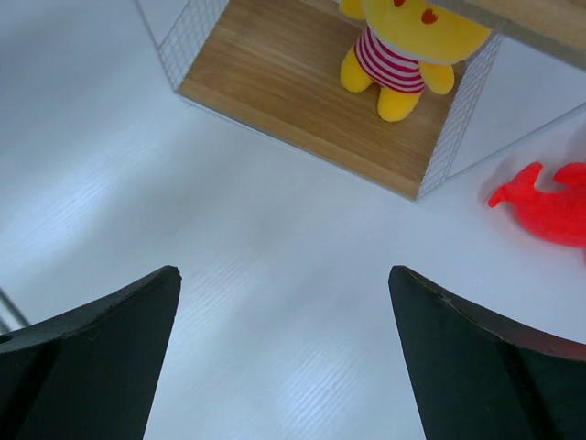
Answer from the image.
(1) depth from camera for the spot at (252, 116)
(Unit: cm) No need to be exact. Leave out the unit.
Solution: 40
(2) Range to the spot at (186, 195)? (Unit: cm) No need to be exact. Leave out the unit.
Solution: 39
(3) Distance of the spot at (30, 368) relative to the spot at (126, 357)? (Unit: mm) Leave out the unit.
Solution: 39
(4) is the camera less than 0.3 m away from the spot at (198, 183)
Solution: no
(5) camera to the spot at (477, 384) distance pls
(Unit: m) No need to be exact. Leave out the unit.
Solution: 0.08
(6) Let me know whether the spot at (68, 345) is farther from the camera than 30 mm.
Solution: yes
